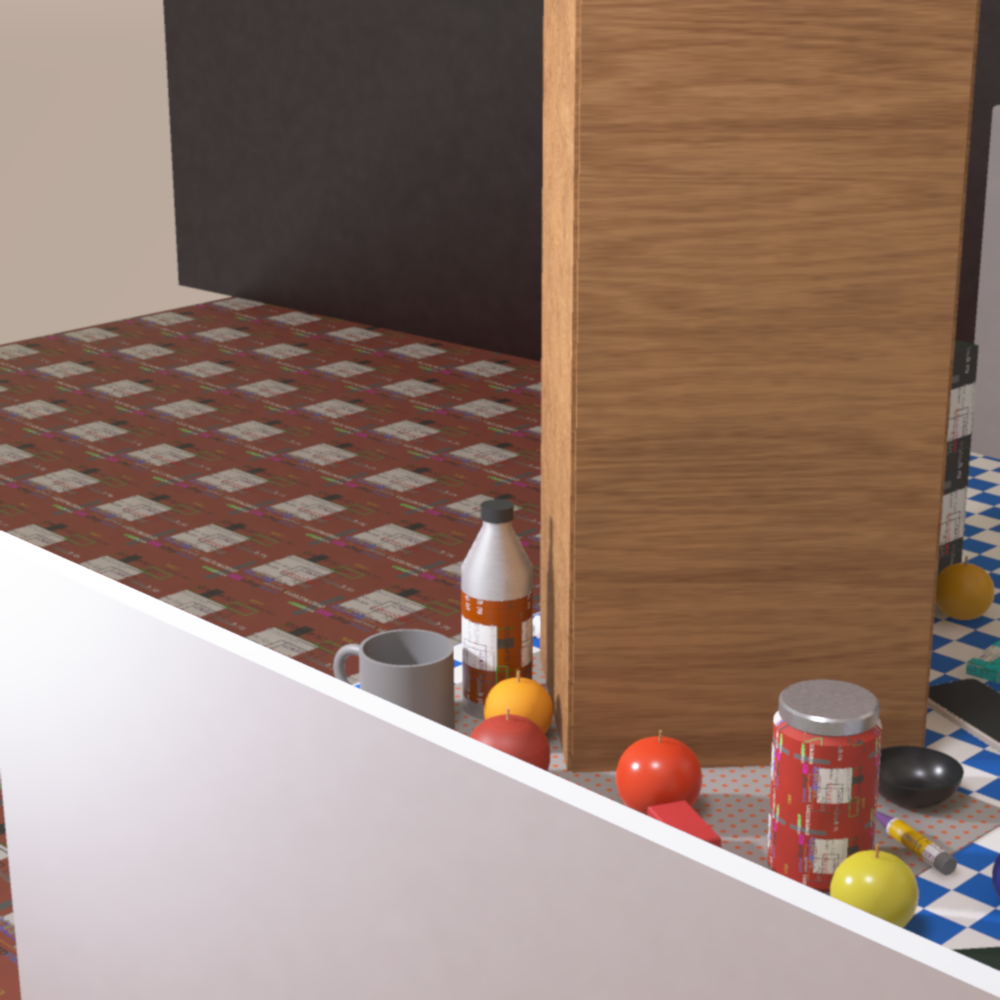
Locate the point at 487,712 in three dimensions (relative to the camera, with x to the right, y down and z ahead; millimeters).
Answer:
(-11, 189, 1778)

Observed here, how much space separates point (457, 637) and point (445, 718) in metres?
2.309

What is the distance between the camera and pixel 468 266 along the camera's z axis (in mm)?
6231

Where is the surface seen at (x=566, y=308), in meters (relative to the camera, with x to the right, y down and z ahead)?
(0.055, -0.158, 1.652)

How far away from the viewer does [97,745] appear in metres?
1.539

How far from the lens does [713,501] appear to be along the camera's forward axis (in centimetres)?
166.9

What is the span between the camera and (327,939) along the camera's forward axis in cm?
137.9

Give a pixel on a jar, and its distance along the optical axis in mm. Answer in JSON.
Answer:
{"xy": [823, 779], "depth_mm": 1512}

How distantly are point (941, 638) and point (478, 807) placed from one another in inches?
36.27

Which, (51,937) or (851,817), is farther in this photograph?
(51,937)

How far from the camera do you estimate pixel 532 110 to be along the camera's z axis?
591.5 centimetres

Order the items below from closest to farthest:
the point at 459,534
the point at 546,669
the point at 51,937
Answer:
1. the point at 51,937
2. the point at 546,669
3. the point at 459,534

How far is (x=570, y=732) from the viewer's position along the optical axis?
5.681ft

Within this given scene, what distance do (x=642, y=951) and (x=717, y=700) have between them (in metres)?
0.592

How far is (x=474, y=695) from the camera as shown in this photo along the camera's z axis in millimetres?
1839

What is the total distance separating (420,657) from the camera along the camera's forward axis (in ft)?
6.046

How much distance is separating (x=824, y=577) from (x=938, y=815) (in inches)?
8.60

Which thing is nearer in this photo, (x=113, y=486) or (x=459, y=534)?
(x=459, y=534)

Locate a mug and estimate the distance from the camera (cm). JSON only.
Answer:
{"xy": [409, 682], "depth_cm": 176.3}
